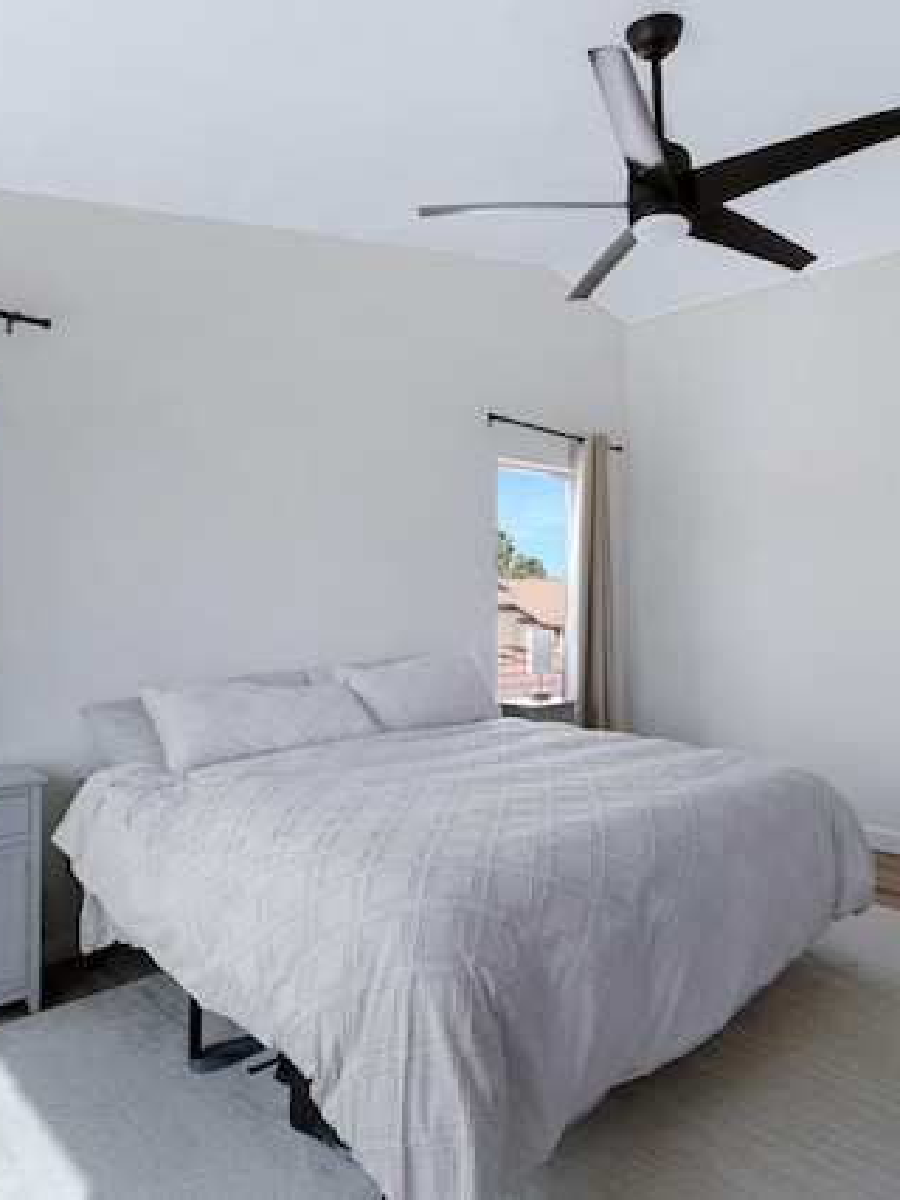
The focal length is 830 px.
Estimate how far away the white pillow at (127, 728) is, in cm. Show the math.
Endpoints: (80, 709), (165, 766)
Actual size ≈ 35.9 cm
Size in pixels = √((165 − 80)² + (766 − 709)²) = 102 px
Distance = focal length × actual size ÷ size in pixels = 830 × 35.9 ÷ 102 = 292.1 cm
